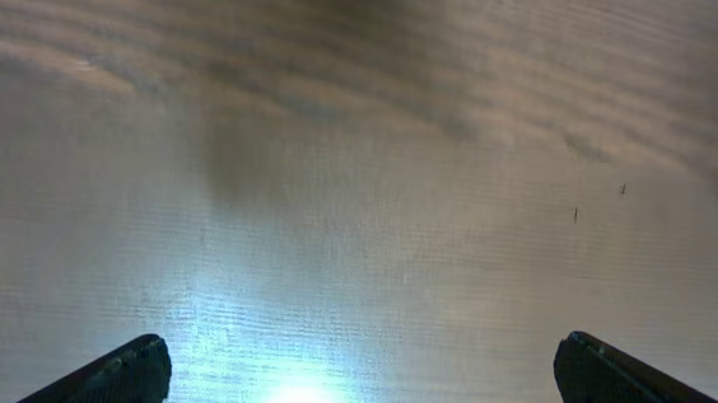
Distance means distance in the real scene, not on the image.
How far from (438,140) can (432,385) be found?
0.473ft

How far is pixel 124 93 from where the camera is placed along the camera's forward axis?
200 mm

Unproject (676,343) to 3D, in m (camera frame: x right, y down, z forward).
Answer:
(0.221, 0.099, 0.280)

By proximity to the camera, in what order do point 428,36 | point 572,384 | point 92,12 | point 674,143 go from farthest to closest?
1. point 674,143
2. point 428,36
3. point 92,12
4. point 572,384

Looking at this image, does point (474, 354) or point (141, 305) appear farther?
point (474, 354)

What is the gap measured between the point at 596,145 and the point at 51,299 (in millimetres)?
314

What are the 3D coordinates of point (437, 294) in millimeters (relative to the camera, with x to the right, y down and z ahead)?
(46, 54, 240)

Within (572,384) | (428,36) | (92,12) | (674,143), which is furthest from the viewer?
(674,143)

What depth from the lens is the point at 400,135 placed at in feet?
0.755

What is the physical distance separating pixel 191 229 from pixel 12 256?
0.080m

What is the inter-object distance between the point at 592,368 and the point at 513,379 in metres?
0.196

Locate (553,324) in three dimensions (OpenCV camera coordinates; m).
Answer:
(0.123, 0.078, 0.258)

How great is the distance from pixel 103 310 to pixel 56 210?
0.053m

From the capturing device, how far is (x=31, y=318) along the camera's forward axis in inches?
7.71

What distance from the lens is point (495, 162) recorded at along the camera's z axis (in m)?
0.243

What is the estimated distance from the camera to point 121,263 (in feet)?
0.666

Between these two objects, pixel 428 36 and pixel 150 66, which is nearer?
pixel 150 66

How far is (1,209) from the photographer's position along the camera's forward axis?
191 millimetres

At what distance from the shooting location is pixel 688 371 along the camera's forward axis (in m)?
0.283

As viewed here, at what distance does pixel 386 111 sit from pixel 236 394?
173 millimetres

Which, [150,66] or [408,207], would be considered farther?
[408,207]

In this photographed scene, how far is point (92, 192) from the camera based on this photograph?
19.9 centimetres

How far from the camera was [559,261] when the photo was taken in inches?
10.09
